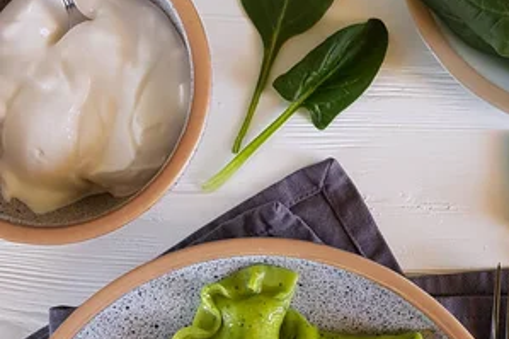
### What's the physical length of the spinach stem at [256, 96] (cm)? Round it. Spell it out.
five centimetres

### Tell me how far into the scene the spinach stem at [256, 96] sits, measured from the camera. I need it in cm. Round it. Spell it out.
sixty-eight centimetres

